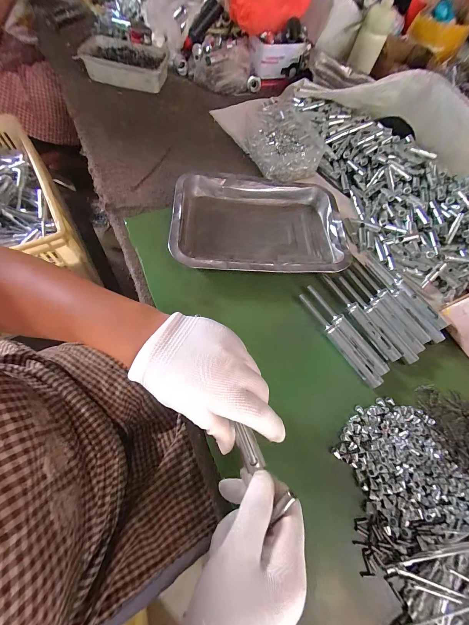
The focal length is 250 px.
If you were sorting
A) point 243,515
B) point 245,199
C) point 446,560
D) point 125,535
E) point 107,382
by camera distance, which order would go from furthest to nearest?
1. point 245,199
2. point 107,382
3. point 125,535
4. point 446,560
5. point 243,515

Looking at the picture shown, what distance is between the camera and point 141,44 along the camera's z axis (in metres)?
0.594

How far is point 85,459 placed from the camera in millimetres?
292

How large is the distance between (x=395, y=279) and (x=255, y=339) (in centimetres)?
23.2

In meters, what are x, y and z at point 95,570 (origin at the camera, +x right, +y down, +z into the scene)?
(-0.154, 0.287, 0.275)

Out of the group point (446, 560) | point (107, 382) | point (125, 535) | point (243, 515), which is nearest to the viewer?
point (243, 515)

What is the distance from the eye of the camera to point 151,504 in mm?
314

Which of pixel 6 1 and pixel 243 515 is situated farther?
pixel 6 1

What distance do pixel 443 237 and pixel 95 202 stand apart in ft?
4.259

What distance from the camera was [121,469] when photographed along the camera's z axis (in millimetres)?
332

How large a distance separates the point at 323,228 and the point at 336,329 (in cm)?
18.3

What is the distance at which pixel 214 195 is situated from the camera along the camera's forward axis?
1.370 feet

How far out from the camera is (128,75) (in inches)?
20.71

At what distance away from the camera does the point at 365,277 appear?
371 mm

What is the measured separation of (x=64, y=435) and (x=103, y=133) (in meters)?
0.561

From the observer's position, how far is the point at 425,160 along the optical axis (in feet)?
1.518

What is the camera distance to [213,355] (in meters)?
0.180

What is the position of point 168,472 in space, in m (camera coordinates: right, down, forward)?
(-0.089, 0.216, 0.335)

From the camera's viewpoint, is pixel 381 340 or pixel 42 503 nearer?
pixel 42 503

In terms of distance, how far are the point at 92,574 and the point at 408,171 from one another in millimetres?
753

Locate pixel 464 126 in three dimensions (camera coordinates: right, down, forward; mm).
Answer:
(436, -354, 470)

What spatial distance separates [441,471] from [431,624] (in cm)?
12.2

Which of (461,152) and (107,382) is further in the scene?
(461,152)
